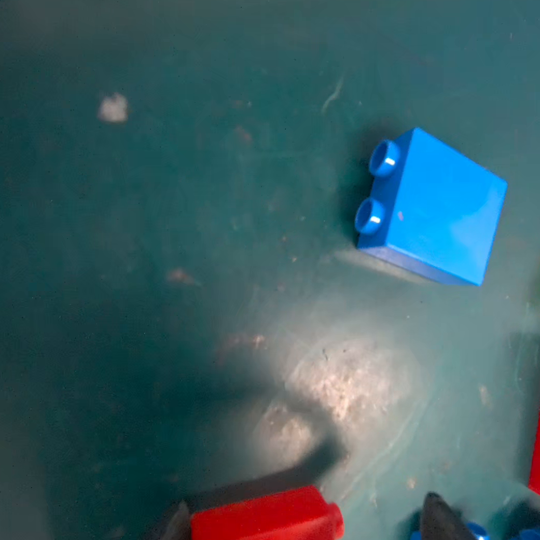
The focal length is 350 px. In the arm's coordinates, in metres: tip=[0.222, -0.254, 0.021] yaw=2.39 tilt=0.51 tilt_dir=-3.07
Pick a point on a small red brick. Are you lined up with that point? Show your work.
Small red brick: pixel (265, 538)
Where the gripper would land: (284, 467)
Error right in the picture ~ -0.011 m
Error up in the picture ~ -0.006 m
Picture right, in the arm's axes = (cos(yaw), sin(yaw)) = (cos(2.39), sin(2.39)) = (-0.731, 0.683)
Picture up, in the arm's axes = (-sin(yaw), cos(yaw)) = (-0.683, -0.731)
Move = error right * picture right + error up * picture up = -0.011 * (-0.731, 0.683) + (-0.006) * (-0.683, -0.731) = (0.012, -0.003) m
Goal = tip + move = (0.222, -0.254) + (0.012, -0.003) = (0.234, -0.257) m
Distance to move = sqrt(0.012**2 + (-0.003)**2) = 0.012 m
Lined up (within 0.02 m)? 0.012 < 0.02, so yes
